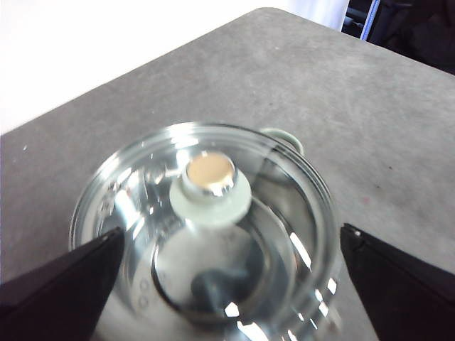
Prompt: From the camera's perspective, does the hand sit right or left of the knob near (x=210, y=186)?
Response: Right.

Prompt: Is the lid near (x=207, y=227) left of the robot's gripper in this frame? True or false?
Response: True.

